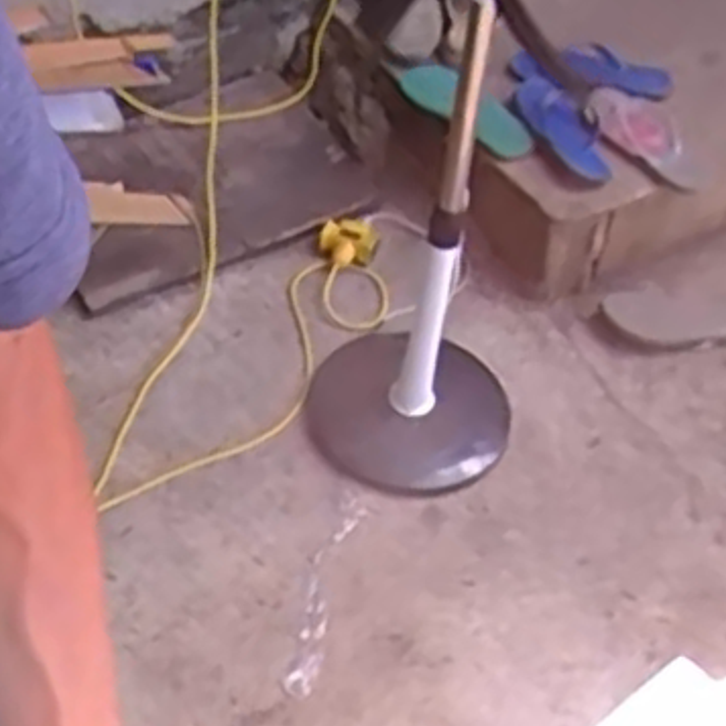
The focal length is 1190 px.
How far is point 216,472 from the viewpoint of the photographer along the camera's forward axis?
1.580m

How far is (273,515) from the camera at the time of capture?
155.0cm

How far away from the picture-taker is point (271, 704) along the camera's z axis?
1.385 metres

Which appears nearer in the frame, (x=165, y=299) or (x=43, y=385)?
(x=43, y=385)

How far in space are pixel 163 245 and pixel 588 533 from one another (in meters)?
0.746

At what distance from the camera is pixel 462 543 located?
1561 mm

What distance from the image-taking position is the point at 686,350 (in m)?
1.800

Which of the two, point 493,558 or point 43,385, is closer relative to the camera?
point 43,385

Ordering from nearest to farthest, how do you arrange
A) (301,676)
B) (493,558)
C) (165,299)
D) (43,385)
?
(43,385) → (301,676) → (493,558) → (165,299)

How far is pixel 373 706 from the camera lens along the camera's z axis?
1389 mm

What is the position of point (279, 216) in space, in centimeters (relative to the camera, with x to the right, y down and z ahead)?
(-13.5, -23.6, 191.1)

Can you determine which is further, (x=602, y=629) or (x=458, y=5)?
(x=458, y=5)

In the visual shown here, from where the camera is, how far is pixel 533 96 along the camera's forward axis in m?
1.906

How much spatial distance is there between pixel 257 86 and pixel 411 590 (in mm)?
1015

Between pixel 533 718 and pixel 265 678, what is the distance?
30.9 centimetres

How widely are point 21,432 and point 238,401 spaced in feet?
4.094

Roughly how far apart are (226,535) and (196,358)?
0.933 ft

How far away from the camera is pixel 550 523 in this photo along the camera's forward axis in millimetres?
1584

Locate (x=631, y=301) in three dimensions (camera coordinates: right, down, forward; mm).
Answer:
(402, -92, 1843)

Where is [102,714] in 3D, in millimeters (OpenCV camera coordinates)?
(-96, 130, 435)

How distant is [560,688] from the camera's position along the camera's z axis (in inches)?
55.44

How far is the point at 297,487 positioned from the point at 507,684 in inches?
14.33

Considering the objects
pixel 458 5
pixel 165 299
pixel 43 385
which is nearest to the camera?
pixel 43 385
